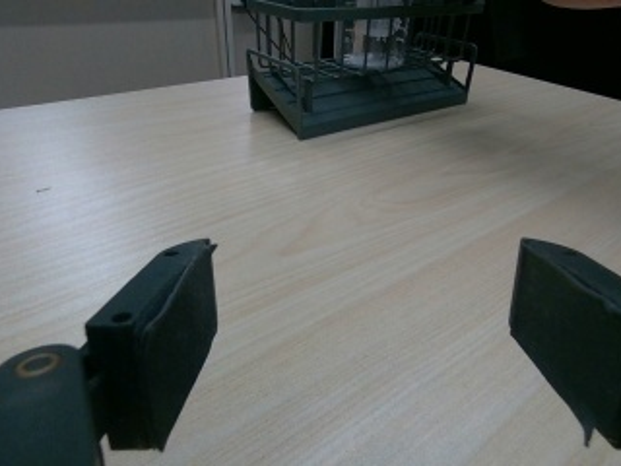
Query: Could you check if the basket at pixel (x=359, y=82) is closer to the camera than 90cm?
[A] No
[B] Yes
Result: B
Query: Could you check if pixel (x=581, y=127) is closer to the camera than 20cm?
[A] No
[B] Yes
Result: A
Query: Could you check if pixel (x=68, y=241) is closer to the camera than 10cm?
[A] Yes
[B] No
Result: B
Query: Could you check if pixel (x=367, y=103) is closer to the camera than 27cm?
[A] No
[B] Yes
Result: A
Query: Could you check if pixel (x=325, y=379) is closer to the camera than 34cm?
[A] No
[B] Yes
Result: B
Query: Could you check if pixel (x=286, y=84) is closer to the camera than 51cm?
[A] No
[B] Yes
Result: B
